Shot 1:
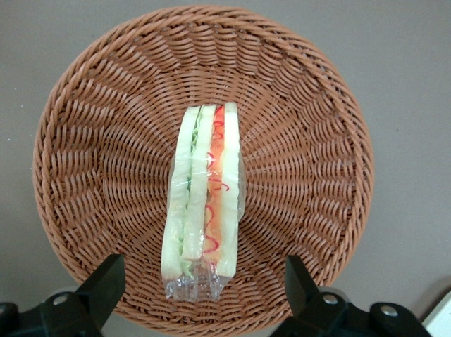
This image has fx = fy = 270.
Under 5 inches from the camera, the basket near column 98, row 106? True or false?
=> false
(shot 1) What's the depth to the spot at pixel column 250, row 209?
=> Seen from the camera, the spot at pixel column 250, row 209 lies at a depth of 10.9 inches.
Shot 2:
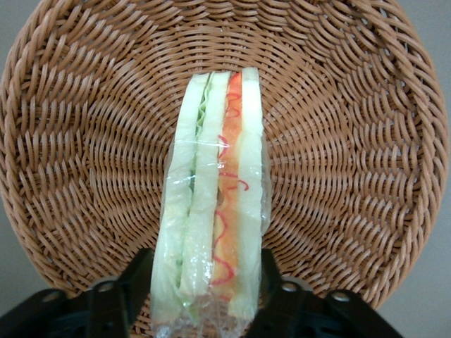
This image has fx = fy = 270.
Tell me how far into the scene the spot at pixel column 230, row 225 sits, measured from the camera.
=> Measured from the camera, the spot at pixel column 230, row 225 is 5.0 inches away.
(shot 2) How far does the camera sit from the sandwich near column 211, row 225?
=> From the lens, the sandwich near column 211, row 225 is about 5.0 inches away.
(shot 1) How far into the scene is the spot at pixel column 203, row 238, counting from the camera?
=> The z-distance from the camera to the spot at pixel column 203, row 238 is 6.8 inches.
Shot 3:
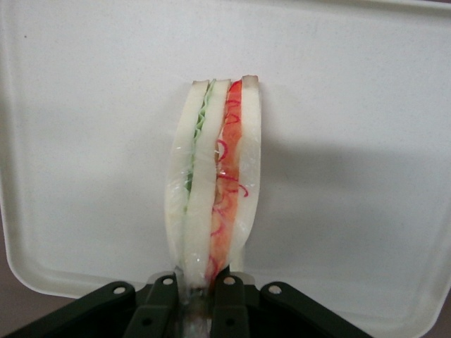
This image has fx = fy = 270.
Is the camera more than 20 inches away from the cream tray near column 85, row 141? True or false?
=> false
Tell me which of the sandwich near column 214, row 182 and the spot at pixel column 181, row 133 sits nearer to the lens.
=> Of the sandwich near column 214, row 182 and the spot at pixel column 181, row 133, the one in front from the camera's view is the sandwich near column 214, row 182.
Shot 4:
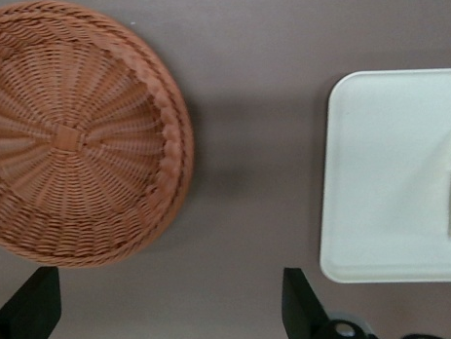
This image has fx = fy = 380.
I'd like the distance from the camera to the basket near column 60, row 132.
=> The picture puts the basket near column 60, row 132 at a depth of 16.7 inches.
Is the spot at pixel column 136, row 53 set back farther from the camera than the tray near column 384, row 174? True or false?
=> false
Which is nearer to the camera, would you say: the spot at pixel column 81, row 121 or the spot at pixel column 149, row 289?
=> Comparing the spot at pixel column 81, row 121 and the spot at pixel column 149, row 289, the smaller distance from the camera belongs to the spot at pixel column 81, row 121.
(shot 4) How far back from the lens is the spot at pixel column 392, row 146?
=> The picture puts the spot at pixel column 392, row 146 at a depth of 17.7 inches.
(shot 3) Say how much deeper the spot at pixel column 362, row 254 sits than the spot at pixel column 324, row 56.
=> The spot at pixel column 362, row 254 is farther from the camera than the spot at pixel column 324, row 56 by 1.6 inches.
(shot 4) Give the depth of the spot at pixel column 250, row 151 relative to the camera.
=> The distance from the camera to the spot at pixel column 250, row 151 comes out to 17.7 inches.
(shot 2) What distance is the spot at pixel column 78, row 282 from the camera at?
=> The camera is separated from the spot at pixel column 78, row 282 by 8.3 inches.
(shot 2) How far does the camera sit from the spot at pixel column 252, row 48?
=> The distance from the camera to the spot at pixel column 252, row 48 is 7.8 inches.
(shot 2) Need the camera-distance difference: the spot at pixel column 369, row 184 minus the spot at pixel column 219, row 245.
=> Along the optical axis, the spot at pixel column 369, row 184 is offset behind the spot at pixel column 219, row 245 by 3.1 inches.
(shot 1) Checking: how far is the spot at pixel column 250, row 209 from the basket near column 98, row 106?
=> In the real scene, the spot at pixel column 250, row 209 and the basket near column 98, row 106 are separated by 6.9 inches, point to point.
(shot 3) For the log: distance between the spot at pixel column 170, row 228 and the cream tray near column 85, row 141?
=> The distance of the spot at pixel column 170, row 228 from the cream tray near column 85, row 141 is about 5.1 inches.
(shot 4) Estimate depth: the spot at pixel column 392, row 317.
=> Seen from the camera, the spot at pixel column 392, row 317 lies at a depth of 20.8 inches.
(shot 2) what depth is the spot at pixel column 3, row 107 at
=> The camera sees the spot at pixel column 3, row 107 at a depth of 6.9 inches.
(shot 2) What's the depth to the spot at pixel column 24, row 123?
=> The camera is separated from the spot at pixel column 24, row 123 by 7.2 inches.
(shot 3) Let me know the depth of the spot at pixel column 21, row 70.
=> The spot at pixel column 21, row 70 is at a depth of 8.1 inches.
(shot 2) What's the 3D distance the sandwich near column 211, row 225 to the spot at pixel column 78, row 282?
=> Measured point to point, the sandwich near column 211, row 225 and the spot at pixel column 78, row 282 are 5.9 inches apart.
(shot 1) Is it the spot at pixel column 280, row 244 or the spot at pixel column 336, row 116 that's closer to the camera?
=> Comparing how far the spot at pixel column 280, row 244 and the spot at pixel column 336, row 116 are from the camera, the nearer is the spot at pixel column 336, row 116.
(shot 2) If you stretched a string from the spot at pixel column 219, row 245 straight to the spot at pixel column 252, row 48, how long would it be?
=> The estimated distance from the spot at pixel column 252, row 48 to the spot at pixel column 219, row 245 is 5.7 inches.
